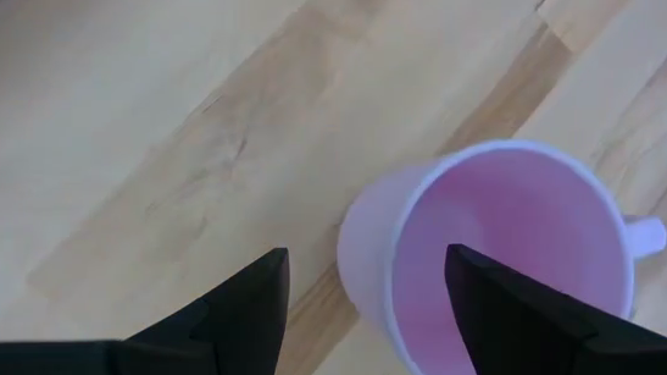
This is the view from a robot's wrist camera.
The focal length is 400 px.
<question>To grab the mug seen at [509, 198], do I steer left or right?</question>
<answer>right</answer>
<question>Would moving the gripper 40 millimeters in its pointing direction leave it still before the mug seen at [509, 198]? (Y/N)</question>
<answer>Y</answer>
